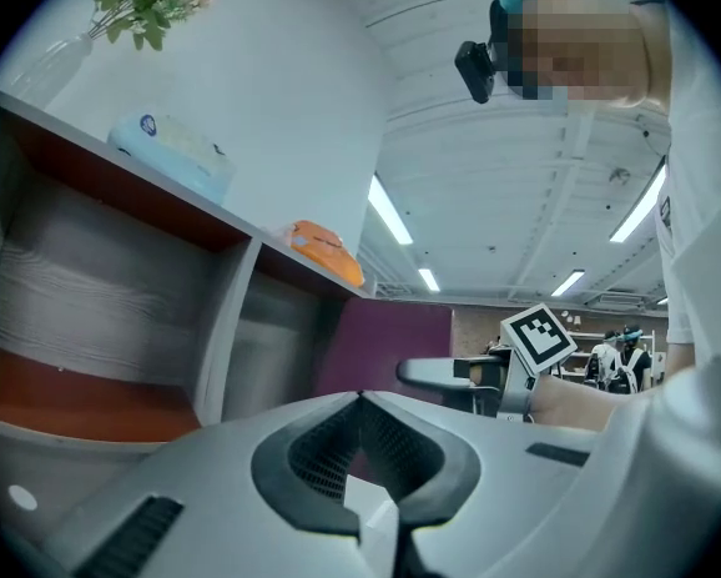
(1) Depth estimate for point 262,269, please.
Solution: 28.1 cm
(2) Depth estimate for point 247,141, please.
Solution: 26.2 cm
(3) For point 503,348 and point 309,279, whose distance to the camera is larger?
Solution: point 309,279
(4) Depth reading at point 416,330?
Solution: 22.4 cm
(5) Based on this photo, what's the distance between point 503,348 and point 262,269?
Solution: 33.6 cm
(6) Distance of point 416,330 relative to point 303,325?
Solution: 25.8 cm
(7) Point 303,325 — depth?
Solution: 39.4 cm
